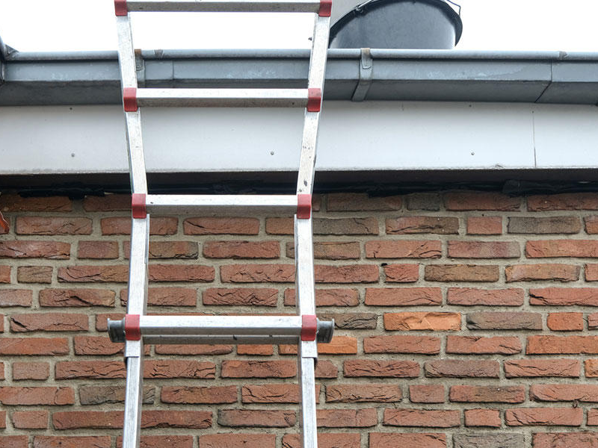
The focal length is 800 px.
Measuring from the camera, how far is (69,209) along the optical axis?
266 cm

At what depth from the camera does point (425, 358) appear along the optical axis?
2568 mm

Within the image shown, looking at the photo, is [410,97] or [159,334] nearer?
[159,334]

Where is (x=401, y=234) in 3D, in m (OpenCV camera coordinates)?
(0.34, 0.03, 2.66)

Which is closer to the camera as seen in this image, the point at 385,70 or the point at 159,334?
the point at 159,334

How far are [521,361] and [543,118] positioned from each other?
781 millimetres

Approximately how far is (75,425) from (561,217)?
1716mm

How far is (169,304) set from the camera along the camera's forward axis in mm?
2594

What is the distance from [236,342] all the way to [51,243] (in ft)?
3.19

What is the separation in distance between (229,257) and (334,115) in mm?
580

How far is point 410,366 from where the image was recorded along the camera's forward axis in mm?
2553

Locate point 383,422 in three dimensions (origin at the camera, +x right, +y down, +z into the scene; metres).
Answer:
(0.27, 0.63, 2.52)

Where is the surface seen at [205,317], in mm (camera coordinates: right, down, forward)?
(-218, 219, 1862)

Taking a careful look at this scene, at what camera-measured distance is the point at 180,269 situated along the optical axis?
262 centimetres

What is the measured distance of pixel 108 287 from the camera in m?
2.61

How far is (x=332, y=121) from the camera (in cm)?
249

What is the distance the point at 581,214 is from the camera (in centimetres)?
267

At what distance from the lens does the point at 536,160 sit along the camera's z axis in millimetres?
2486

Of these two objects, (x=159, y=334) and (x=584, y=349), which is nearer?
(x=159, y=334)

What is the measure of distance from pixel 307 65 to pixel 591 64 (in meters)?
0.85

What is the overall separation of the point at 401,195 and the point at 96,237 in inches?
40.4
